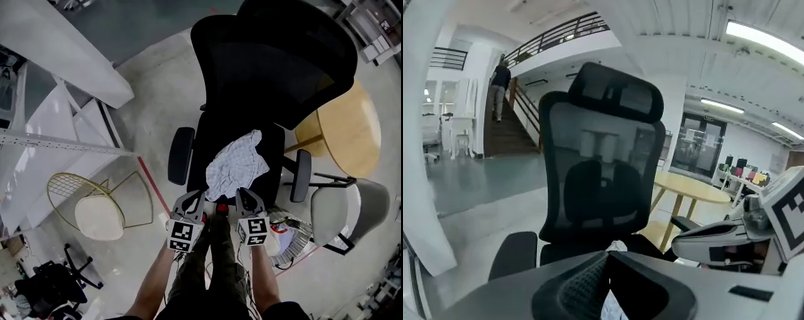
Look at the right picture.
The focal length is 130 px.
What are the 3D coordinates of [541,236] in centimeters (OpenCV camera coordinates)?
(-22.8, 27.3, 41.3)

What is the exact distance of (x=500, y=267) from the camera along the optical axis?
0.156 metres

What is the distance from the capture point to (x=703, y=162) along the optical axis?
14.093 ft

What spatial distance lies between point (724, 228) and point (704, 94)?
14.001ft

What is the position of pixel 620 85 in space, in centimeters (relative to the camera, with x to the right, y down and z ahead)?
(5.9, -26.7, 46.3)

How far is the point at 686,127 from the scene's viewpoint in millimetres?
4551

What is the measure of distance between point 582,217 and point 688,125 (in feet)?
17.693

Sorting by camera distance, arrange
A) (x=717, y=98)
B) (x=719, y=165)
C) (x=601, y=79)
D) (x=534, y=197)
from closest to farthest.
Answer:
(x=601, y=79), (x=534, y=197), (x=717, y=98), (x=719, y=165)

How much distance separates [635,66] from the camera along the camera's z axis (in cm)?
297.0

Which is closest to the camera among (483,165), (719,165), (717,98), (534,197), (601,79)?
(601,79)

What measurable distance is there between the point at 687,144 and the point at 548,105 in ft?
17.409

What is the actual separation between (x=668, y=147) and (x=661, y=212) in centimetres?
170.7

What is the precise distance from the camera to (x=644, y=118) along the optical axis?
519 millimetres

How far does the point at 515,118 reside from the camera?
353.7 centimetres

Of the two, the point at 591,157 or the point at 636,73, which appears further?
the point at 636,73

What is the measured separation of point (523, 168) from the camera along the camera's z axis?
184.6 centimetres

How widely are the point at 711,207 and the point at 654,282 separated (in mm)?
3037

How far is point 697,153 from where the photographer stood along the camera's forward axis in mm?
4393

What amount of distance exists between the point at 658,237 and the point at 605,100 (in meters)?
0.885

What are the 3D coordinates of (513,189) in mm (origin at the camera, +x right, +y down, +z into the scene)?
(-891, 266, 1176)

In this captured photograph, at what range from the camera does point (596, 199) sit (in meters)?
0.476

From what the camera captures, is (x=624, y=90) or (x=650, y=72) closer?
(x=624, y=90)

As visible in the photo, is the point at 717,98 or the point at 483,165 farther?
the point at 717,98
